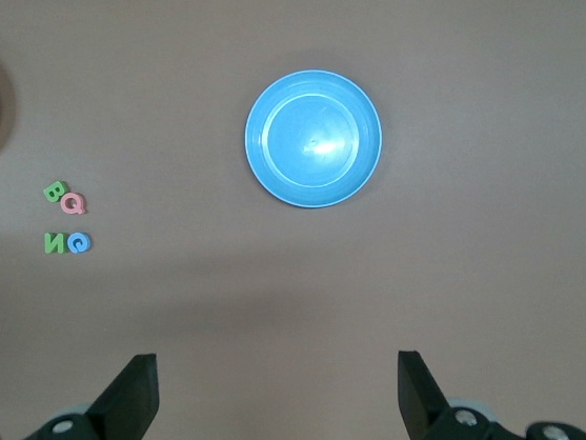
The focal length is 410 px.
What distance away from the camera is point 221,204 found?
62.5 centimetres

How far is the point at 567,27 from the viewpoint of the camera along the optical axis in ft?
1.880

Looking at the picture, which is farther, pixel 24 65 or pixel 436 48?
pixel 24 65

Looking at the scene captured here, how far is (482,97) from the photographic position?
0.588 meters

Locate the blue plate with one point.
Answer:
(315, 139)

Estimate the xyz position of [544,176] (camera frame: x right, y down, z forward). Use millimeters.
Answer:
(375, -65, 591)

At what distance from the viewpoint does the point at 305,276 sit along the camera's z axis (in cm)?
62.5

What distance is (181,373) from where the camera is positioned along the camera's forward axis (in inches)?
25.54

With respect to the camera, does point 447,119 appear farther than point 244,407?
No

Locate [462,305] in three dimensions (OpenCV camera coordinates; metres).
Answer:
(0.258, 0.130, 0.613)

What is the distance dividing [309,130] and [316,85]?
2.52 inches

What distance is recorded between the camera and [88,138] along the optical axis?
63.0 centimetres

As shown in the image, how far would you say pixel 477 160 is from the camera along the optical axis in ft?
1.954

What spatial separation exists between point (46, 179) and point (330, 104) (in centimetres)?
45.4

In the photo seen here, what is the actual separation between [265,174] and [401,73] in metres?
0.251

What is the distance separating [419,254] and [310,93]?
29.0 cm

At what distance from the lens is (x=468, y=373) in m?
0.619
